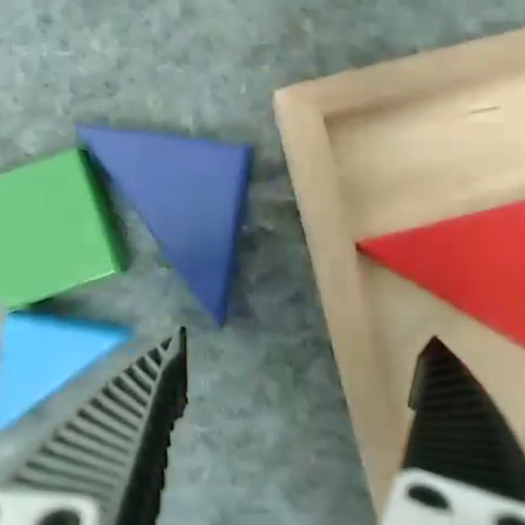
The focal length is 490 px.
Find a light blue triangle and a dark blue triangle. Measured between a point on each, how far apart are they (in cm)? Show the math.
Light blue triangle: at (38, 356), depth ~ 13.3 cm
Dark blue triangle: at (183, 202), depth ~ 13.0 cm
Offset across the image ~ 5.7 cm
Depth offset = 13.3 - 13.0 = 0.3 cm
Total distance = sqrt(offset across the image**2 + depth offset**2) = sqrt(5.7**2 + 0.3**2) = 5.7 cm
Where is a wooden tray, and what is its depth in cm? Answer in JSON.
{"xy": [313, 209], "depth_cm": 12.7}
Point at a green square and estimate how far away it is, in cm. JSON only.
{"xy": [38, 224], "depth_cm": 13.1}
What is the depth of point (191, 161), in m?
0.129
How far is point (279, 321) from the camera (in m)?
0.139
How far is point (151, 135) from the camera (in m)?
0.129
